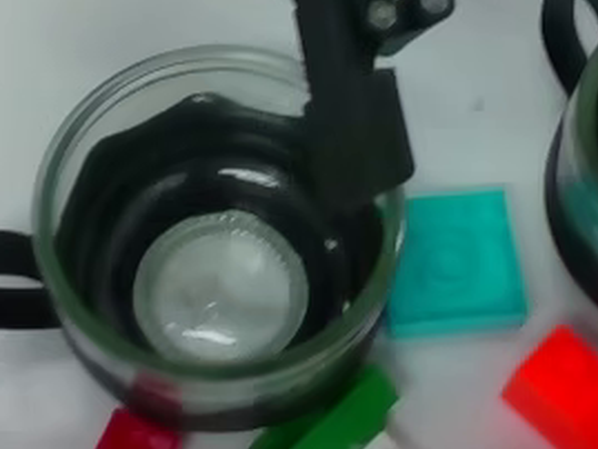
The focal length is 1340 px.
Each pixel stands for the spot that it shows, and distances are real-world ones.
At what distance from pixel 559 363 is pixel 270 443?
6.4cm

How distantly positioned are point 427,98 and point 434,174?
2.1 centimetres

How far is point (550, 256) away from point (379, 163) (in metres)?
0.11

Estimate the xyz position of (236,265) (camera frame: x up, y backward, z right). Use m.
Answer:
(-0.010, -0.315, -0.015)

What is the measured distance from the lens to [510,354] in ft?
1.02

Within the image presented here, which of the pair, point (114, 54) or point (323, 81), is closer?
point (323, 81)

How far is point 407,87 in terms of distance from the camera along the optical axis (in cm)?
33.9

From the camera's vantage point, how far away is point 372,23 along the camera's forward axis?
0.701 feet

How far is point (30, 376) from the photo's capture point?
30.2 centimetres

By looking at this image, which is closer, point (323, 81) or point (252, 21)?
point (323, 81)

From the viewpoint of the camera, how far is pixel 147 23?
0.34m

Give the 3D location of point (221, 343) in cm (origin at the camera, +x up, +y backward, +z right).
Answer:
(-2.7, -30.6, -1.8)

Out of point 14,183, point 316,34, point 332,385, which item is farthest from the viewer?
point 14,183

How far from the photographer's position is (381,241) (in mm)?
269

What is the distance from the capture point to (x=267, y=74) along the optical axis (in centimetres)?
28.9

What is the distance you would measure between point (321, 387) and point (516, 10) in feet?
0.41

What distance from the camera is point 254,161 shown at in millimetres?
303

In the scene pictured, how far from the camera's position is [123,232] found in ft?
0.99

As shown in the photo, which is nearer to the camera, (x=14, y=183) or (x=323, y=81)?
(x=323, y=81)

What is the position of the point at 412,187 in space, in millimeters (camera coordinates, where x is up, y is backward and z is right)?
(9, -327, 27)

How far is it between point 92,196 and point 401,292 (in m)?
0.07

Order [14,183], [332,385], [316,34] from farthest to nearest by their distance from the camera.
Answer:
[14,183] > [332,385] > [316,34]

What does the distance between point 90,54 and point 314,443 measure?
0.12m
